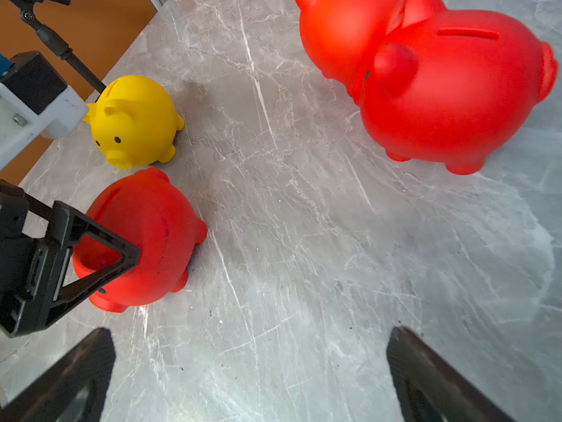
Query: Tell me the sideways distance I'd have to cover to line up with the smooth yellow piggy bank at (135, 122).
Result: Approximately 13.8 centimetres left.
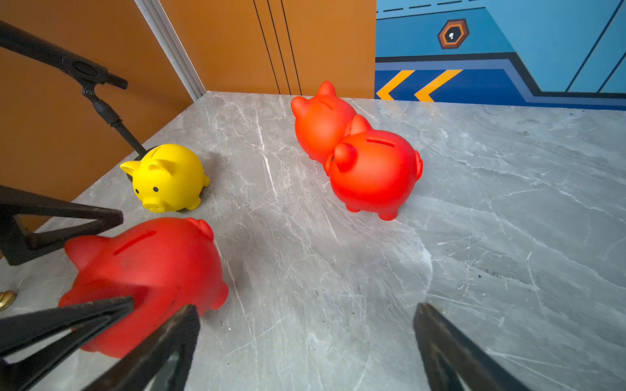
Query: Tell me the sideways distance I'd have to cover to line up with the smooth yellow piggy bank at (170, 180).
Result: Approximately 21.6 centimetres left.
